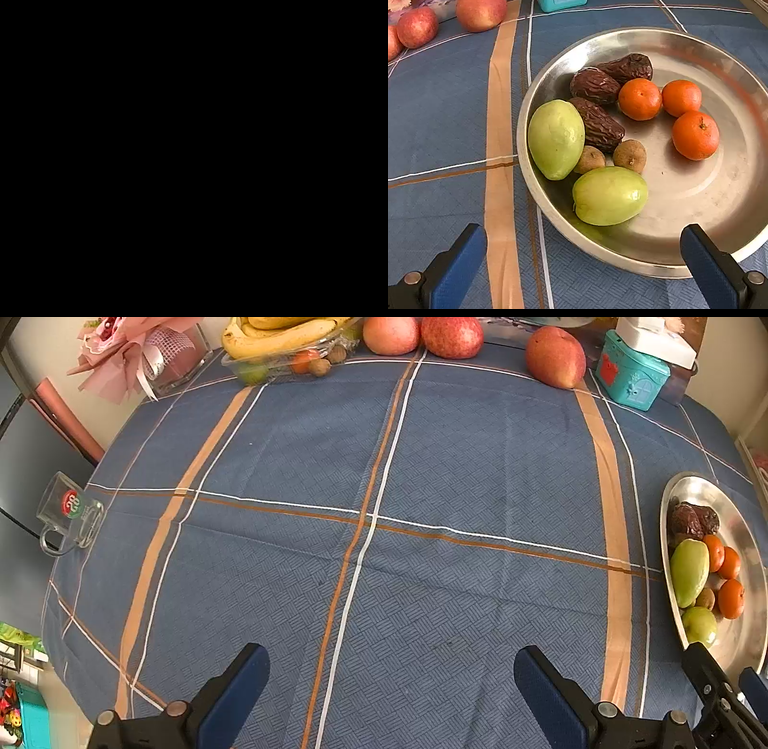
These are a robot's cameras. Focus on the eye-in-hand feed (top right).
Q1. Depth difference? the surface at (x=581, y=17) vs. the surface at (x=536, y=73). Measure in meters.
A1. 0.047

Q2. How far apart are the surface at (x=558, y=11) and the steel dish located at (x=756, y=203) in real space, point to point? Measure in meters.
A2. 0.321

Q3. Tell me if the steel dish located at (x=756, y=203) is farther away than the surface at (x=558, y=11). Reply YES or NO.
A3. NO

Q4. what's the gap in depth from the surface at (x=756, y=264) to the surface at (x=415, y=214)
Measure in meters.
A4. 0.044

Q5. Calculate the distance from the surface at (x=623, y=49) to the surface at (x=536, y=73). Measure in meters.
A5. 0.091

